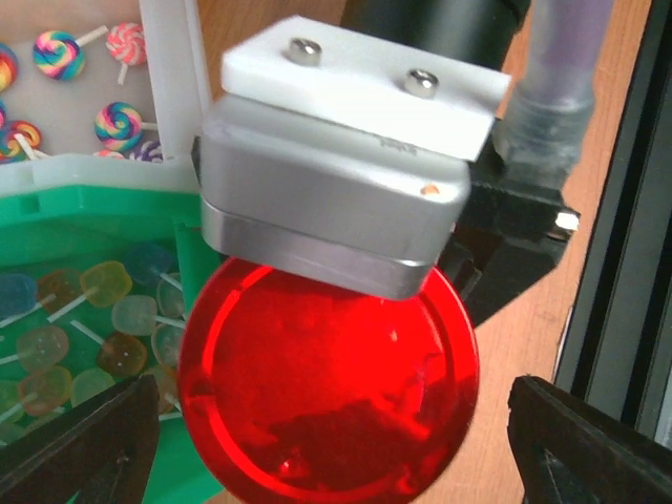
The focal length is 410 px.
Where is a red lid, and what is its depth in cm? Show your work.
Pixel: (326, 393)
Edge pixels: (179, 378), (475, 392)
Span in pixels = sqrt((475 - 179)^2 + (392 - 378)^2) = 296 px
True span: about 6.2 cm
Depth = focal length * true span / span in pixels = 410 * 6.2 / 296 = 8.6 cm
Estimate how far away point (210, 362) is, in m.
0.086
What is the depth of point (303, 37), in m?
0.073
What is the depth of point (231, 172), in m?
0.061
